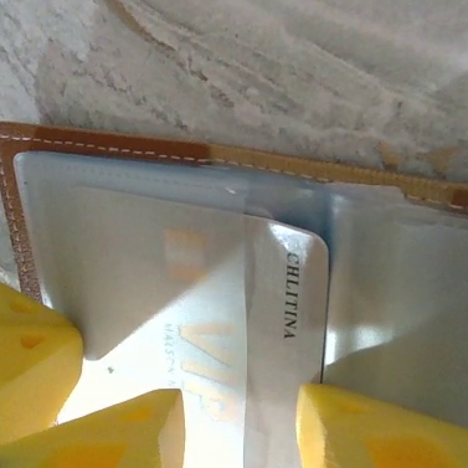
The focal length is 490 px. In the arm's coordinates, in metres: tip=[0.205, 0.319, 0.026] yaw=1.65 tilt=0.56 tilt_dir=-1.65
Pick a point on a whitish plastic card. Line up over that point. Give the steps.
Whitish plastic card: at (274, 299)
Spot straight below the gripper: (255, 395)
Offset right in the image: about 0.004 m
Offset up in the image: about 0.023 m
Image right, in the arm's axes = (cos(yaw), sin(yaw)) = (cos(1.65), sin(1.65)) = (-0.079, 0.997)
Image up, in the arm's axes = (-sin(yaw), cos(yaw)) = (-0.997, -0.079)
Move = offset right * image right + offset up * image up = 0.004 * (-0.079, 0.997) + 0.023 * (-0.997, -0.079) = (-0.023, 0.002) m
New position = tip + move = (0.205, 0.319) + (-0.023, 0.002) = (0.182, 0.321) m
Distance to move = sqrt((-0.023)^2 + 0.002^2) = 0.023 m
Already lined up (within 0.02 m)? 0.023 >= 0.02, so no
